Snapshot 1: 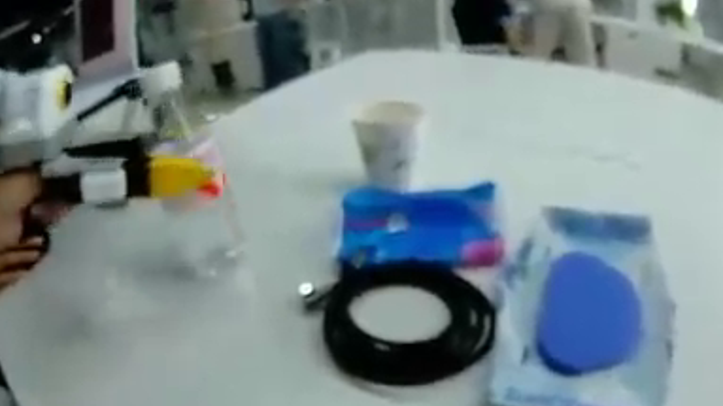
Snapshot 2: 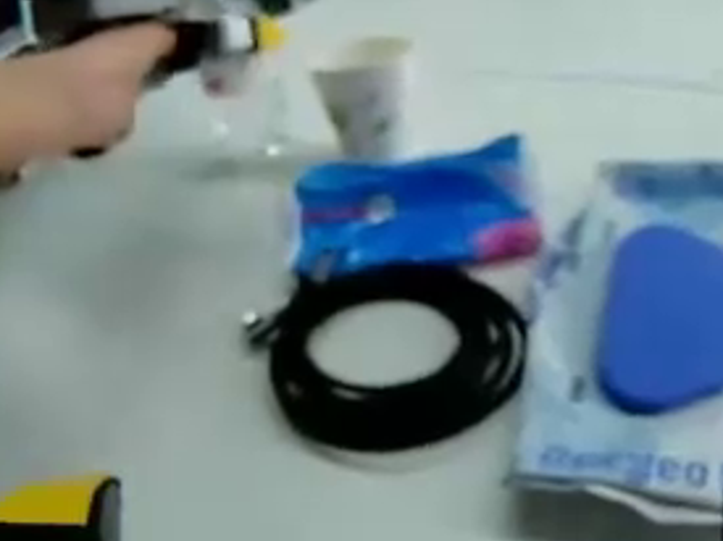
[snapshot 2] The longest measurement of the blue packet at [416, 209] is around 12.8 cm.
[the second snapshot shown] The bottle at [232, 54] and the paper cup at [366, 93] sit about 9.1 cm from each other.
